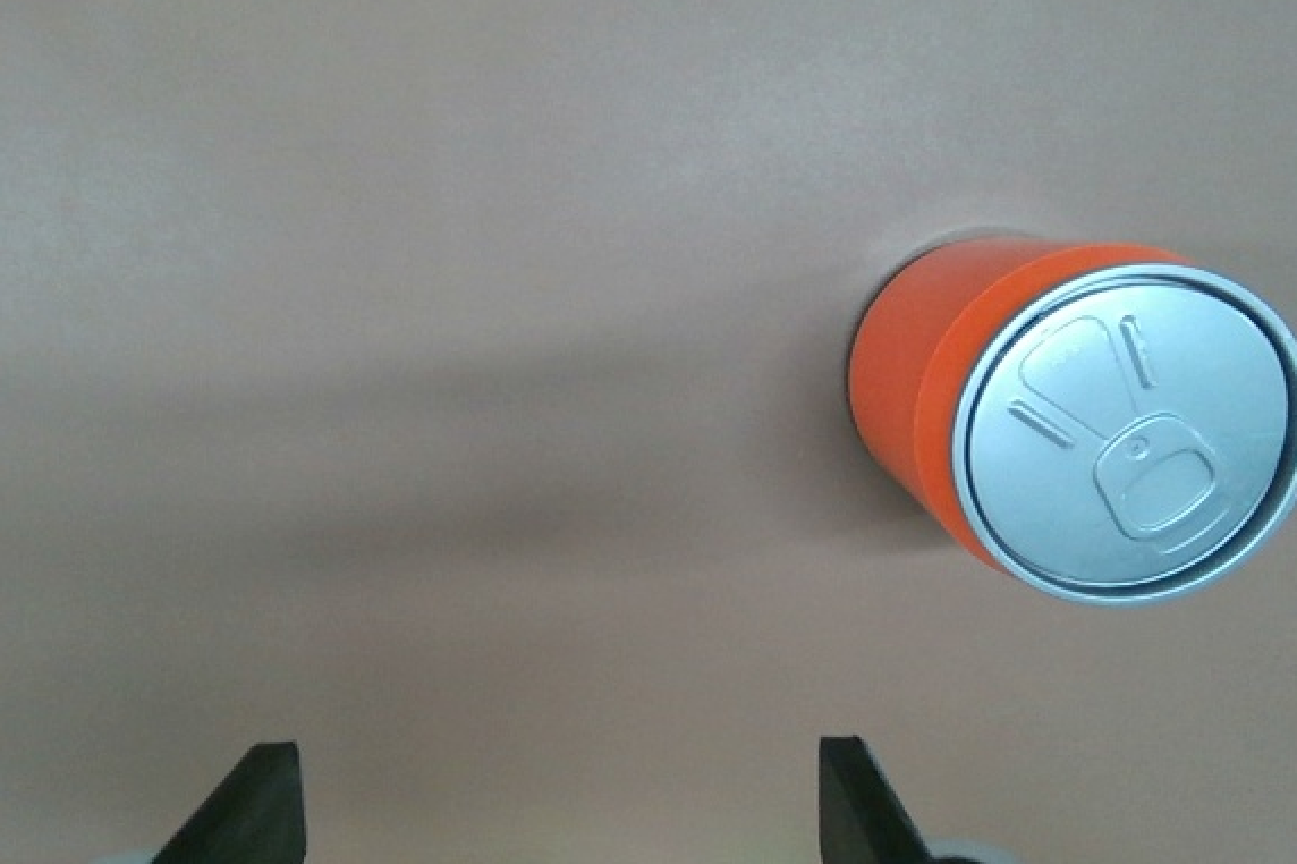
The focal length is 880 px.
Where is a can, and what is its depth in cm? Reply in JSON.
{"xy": [1096, 407], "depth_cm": 40.1}
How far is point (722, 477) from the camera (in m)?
0.63
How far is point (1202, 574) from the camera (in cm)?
41.7
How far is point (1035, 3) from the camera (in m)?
0.55
